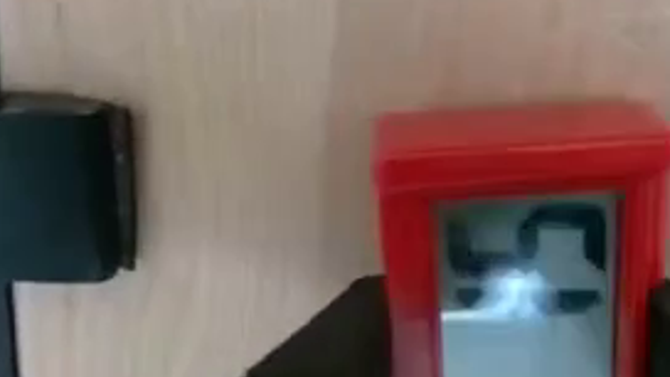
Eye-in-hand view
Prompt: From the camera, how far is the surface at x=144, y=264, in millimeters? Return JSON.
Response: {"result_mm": 118}

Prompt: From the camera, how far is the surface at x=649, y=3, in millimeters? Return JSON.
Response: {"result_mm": 93}

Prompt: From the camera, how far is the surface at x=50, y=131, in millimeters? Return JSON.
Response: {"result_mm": 103}

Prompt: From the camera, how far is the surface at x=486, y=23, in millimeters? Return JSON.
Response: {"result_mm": 97}

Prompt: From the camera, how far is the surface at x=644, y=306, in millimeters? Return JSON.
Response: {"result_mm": 92}

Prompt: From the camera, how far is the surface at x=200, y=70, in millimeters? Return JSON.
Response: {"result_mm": 106}

